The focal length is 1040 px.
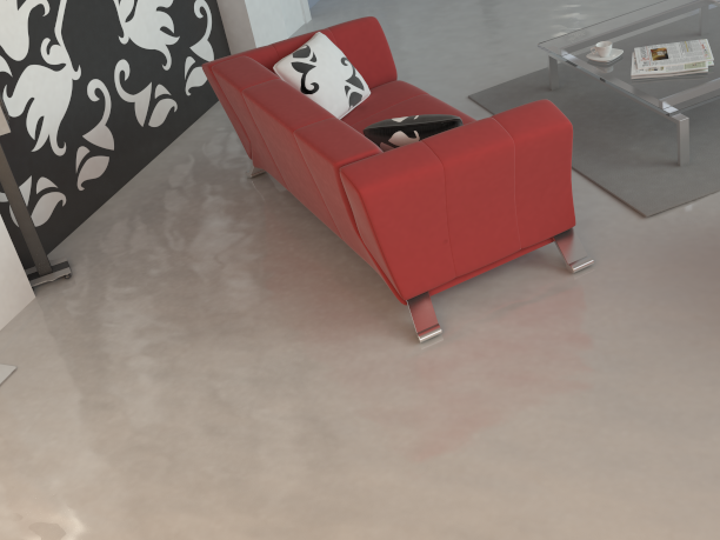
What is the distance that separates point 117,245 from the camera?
5205 mm

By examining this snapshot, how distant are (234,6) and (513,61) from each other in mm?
1741

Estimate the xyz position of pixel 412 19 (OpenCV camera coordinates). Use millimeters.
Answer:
(353, -1700, 7136)

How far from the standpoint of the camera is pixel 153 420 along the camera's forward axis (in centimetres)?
395

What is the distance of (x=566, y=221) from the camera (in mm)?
4270

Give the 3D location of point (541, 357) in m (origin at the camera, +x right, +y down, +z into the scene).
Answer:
(0.67, 0.32, 3.85)

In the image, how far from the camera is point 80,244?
529cm

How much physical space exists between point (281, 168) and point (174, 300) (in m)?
0.78

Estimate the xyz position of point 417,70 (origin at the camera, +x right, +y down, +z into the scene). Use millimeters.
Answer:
(344, -1213, 6373)

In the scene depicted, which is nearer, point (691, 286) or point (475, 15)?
point (691, 286)

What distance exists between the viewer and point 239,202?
5340 millimetres

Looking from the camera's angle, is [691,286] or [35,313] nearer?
[691,286]

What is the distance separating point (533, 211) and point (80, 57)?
2.61 m

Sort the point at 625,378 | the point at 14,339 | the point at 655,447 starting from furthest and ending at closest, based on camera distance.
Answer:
the point at 14,339, the point at 625,378, the point at 655,447

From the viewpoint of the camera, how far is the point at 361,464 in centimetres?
354

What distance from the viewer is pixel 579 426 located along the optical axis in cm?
351

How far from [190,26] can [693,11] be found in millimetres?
2843

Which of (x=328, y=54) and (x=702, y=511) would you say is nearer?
(x=702, y=511)

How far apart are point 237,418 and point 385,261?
31.9 inches

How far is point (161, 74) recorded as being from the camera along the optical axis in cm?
602

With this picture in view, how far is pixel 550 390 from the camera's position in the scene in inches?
145

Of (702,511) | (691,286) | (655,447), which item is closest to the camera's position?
(702,511)

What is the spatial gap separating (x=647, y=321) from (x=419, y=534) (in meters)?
1.28
